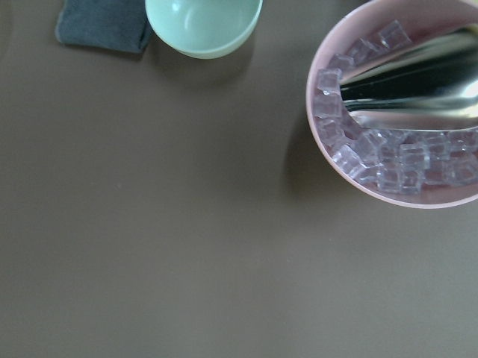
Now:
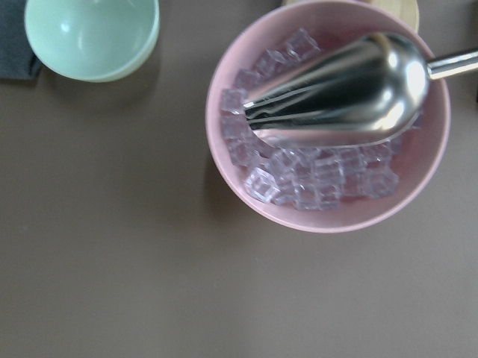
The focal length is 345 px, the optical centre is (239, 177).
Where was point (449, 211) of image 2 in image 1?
out of view
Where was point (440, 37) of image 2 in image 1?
out of view
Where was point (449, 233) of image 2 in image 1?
out of view
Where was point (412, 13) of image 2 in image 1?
out of view
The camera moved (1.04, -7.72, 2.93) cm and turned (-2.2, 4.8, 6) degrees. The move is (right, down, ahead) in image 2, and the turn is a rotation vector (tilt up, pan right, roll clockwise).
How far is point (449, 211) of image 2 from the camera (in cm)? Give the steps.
Match in image 1: out of view, so can't triangulate
Depth by eye ≈ 36.6 cm
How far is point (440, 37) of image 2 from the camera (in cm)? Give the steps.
Match in image 1: out of view, so can't triangulate
Depth by eye ≈ 37.8 cm
